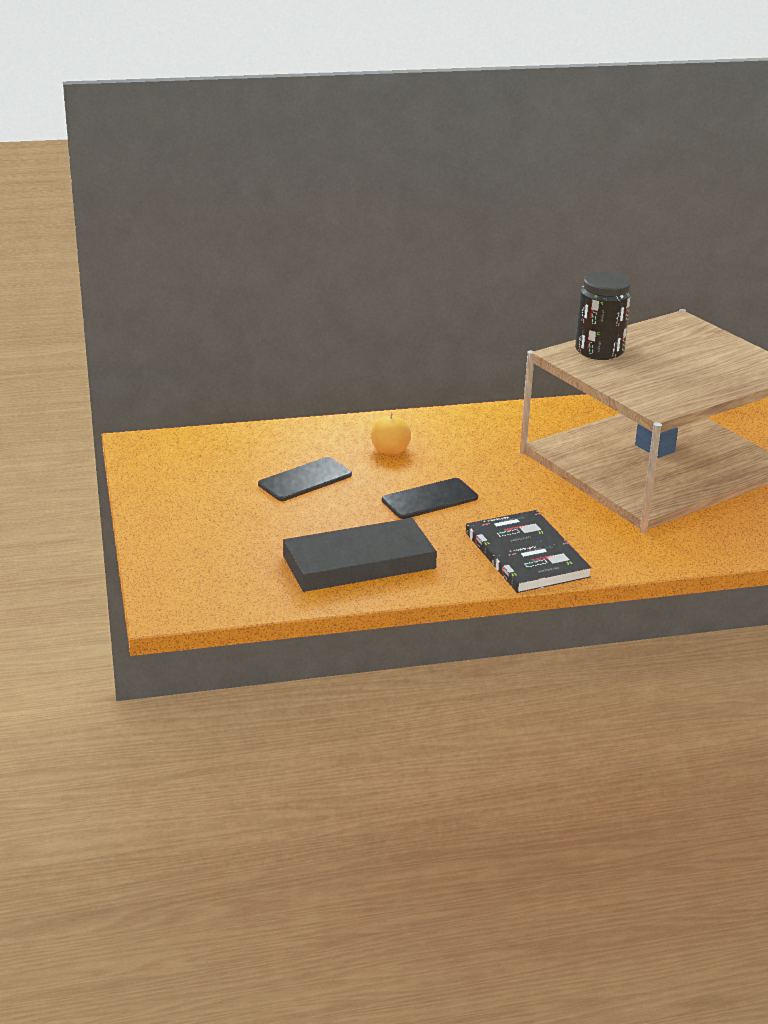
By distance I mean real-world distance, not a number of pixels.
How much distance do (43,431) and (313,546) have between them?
7.023 feet

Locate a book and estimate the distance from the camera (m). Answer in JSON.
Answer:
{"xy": [528, 551], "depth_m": 2.193}

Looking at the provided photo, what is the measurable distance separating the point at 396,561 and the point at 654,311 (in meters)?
1.027

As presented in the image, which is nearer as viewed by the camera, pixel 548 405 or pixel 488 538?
pixel 488 538

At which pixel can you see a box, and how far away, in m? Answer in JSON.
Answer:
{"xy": [358, 554], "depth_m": 2.150}

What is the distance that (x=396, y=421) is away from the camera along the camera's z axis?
2.448 metres

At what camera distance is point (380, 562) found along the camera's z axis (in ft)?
7.011

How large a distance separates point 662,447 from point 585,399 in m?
0.263

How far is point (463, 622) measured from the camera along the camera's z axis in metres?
3.191

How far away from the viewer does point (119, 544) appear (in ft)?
7.267

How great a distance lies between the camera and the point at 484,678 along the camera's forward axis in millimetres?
3190

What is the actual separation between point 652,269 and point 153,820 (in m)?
1.417

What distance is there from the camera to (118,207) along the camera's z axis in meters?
2.563

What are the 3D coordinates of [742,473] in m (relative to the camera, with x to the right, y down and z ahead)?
(0.584, -0.063, 2.415)

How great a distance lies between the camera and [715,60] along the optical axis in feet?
8.800

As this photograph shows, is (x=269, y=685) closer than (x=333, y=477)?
No

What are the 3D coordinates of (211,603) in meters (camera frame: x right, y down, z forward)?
(-0.243, 0.129, 2.087)

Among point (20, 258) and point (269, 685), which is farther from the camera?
point (20, 258)

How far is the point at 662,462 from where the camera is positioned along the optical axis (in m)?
2.441
